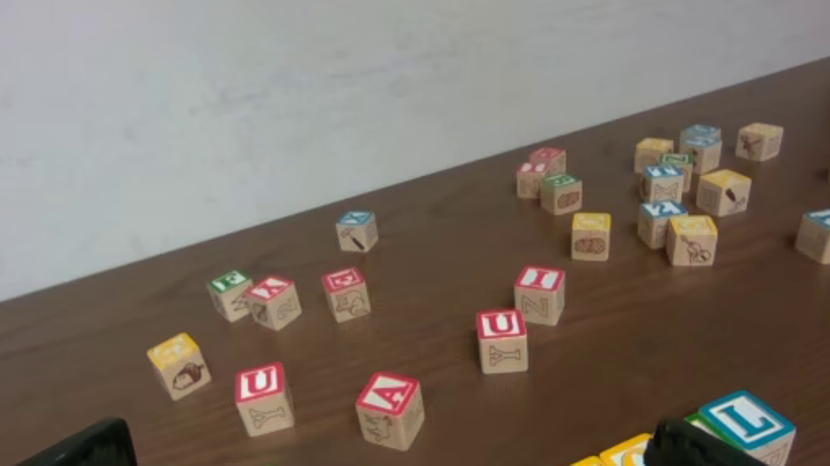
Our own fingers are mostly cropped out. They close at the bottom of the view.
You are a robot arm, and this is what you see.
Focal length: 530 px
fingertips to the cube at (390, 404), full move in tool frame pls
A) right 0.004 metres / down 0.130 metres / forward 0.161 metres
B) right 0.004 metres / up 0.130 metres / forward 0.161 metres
A) right 0.004 metres / down 0.130 metres / forward 0.161 metres

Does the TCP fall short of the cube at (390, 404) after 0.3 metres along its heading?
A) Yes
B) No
B) No

